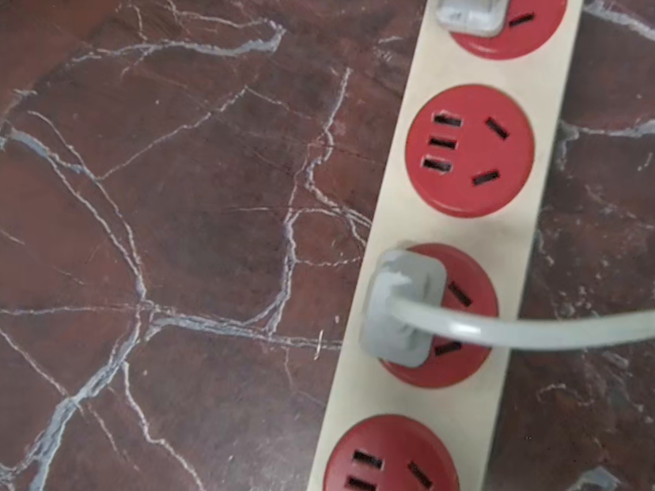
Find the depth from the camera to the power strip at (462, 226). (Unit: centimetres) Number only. 14.5
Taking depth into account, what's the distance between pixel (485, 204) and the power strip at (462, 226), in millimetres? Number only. 9
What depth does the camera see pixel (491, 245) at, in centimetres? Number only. 14.2
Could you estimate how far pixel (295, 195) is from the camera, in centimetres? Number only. 19.8
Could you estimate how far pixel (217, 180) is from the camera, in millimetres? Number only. 210
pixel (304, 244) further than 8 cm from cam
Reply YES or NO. YES
